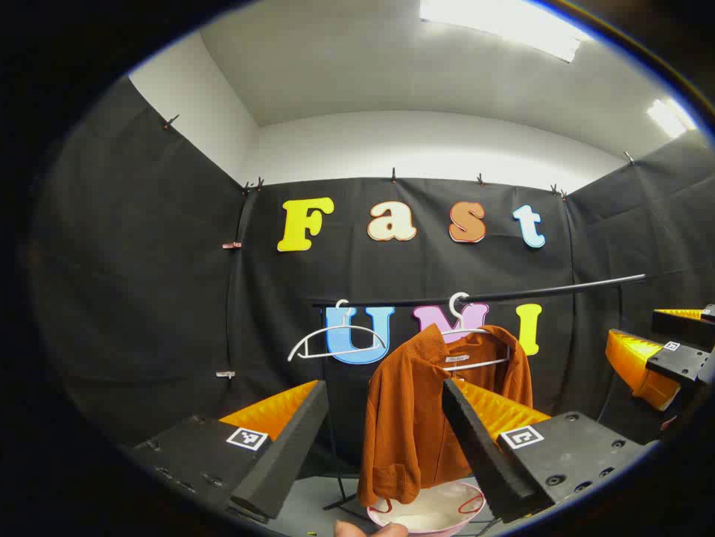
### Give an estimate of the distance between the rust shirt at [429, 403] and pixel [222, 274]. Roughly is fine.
1.09 m

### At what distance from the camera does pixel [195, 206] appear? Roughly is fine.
0.87 m

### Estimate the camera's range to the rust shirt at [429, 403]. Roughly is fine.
0.43 m

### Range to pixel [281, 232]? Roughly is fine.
1.19 m

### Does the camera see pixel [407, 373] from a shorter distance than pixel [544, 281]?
yep

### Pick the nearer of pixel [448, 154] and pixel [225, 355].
pixel [225, 355]

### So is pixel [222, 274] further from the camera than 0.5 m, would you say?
yep

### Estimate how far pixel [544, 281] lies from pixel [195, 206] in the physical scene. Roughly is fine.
1.76 m

